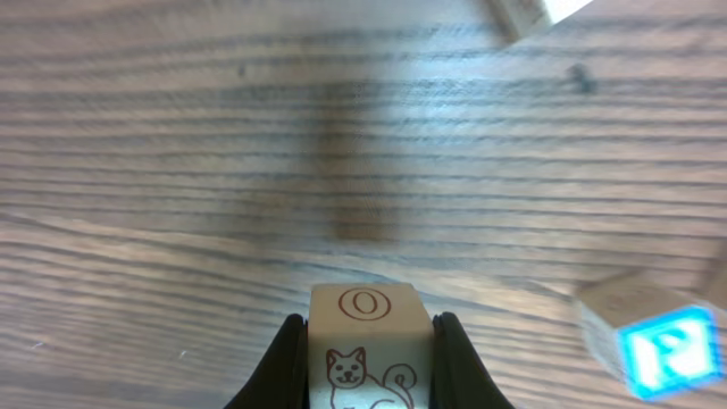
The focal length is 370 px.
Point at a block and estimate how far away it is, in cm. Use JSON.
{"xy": [369, 323], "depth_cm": 8.6}
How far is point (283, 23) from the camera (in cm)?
13.1
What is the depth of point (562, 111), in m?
0.139
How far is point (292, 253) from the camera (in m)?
0.150
